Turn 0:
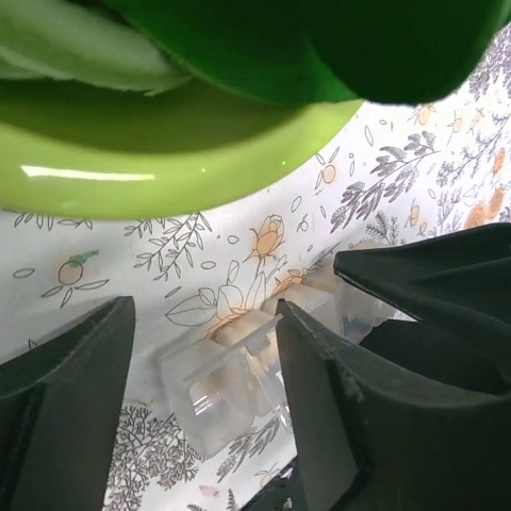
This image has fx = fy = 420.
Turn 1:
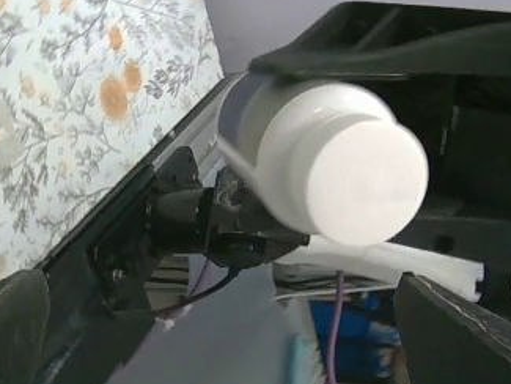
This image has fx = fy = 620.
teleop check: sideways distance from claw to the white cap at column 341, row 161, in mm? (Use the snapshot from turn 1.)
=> Best guess: 33 millimeters to the right.
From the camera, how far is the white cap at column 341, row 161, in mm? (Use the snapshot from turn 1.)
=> Roughly 173 millimeters.
